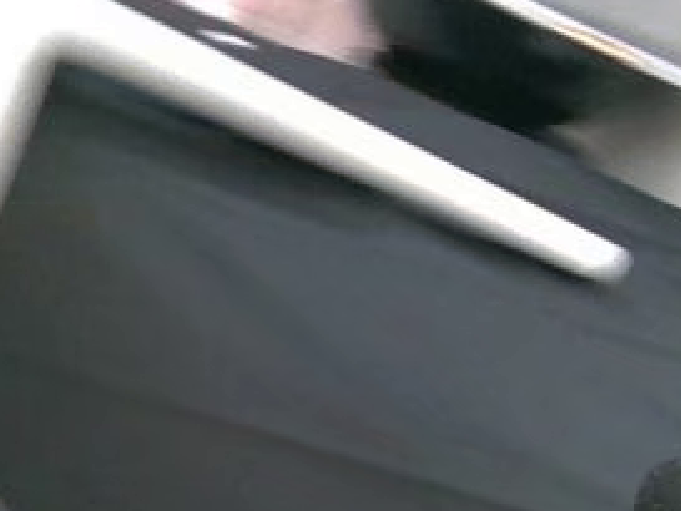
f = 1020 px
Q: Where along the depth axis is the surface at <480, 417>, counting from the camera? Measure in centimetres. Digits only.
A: 45.8
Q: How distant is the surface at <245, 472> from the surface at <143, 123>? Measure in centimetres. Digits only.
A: 28.2
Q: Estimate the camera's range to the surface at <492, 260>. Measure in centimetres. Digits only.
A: 64.7
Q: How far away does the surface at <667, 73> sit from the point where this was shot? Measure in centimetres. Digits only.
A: 96.9
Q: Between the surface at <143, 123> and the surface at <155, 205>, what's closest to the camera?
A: surface at <155, 205>
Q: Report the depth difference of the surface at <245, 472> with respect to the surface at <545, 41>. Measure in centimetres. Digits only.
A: -59.4
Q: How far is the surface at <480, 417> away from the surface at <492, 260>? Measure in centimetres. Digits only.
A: 20.4
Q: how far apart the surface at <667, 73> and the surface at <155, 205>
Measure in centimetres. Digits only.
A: 62.4
